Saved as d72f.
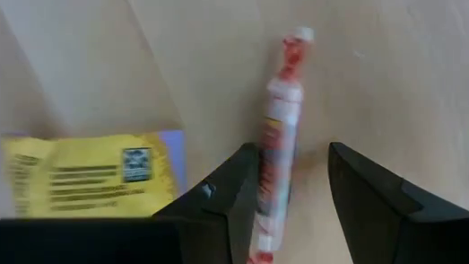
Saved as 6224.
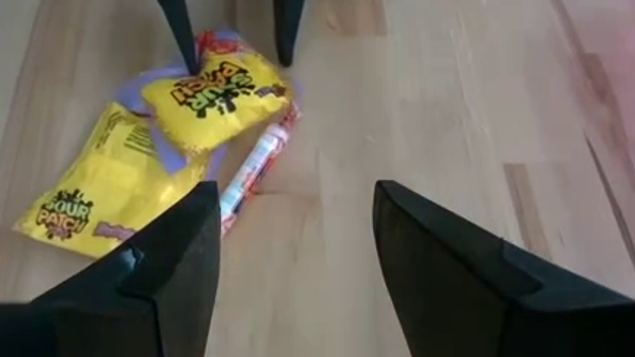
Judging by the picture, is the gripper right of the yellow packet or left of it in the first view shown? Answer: Right.
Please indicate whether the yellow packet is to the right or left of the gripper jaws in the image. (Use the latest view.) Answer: Left.
